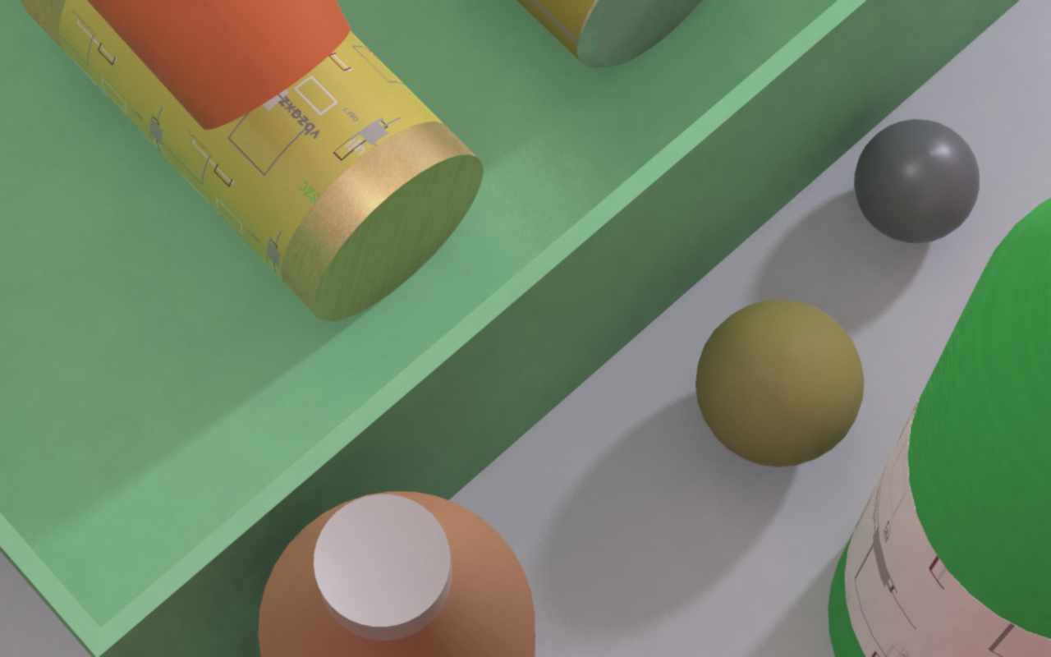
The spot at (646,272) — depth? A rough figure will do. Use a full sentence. The camera is separated from the spot at (646,272) by 675 mm.
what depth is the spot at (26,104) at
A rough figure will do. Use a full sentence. The distance between the lens and the spot at (26,104) is 750 mm.
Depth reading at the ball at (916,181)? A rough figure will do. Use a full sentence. Relative to the camera, the ball at (916,181) sits at a depth of 701 mm.
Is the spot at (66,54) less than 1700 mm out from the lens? Yep.
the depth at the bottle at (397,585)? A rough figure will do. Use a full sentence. From the viewpoint of this photo, the bottle at (397,585) is 491 mm away.
